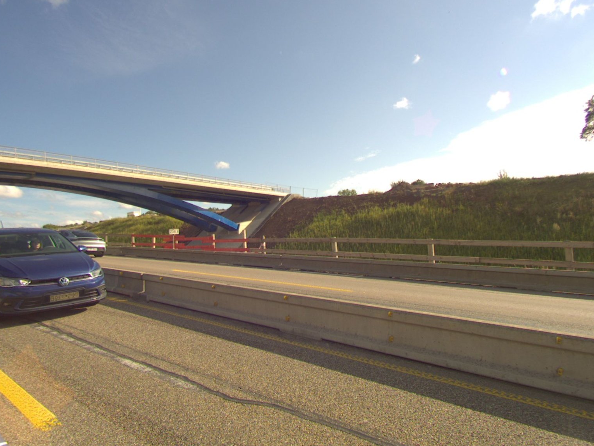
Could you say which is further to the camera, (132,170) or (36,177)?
(132,170)

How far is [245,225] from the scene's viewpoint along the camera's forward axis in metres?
62.2

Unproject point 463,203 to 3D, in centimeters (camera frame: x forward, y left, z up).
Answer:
(4619, -1920, 217)

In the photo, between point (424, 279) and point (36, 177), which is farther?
point (36, 177)

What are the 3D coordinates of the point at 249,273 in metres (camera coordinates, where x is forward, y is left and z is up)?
(12.97, 1.61, -1.63)

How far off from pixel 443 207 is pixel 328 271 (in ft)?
123

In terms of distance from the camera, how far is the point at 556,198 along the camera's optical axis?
40.7m

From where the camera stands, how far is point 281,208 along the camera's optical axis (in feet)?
211

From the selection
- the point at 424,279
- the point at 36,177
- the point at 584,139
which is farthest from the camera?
the point at 584,139

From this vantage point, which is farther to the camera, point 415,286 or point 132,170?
point 132,170

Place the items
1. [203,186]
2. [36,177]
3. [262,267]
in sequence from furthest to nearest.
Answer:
[203,186]
[36,177]
[262,267]

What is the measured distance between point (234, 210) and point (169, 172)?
25.0 metres

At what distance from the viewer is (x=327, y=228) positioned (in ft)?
171

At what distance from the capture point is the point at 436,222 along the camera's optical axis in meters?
44.8

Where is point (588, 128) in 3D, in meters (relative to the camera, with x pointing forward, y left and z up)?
(57.08, -41.00, 12.99)

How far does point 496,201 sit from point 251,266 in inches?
1479

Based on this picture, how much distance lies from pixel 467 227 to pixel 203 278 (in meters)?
36.9

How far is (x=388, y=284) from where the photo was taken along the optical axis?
34.2 ft

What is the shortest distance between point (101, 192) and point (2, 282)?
43704mm

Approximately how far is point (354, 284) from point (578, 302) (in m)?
4.60

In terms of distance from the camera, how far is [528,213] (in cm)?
4014

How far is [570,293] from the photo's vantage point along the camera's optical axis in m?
9.00

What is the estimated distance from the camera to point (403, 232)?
148 ft
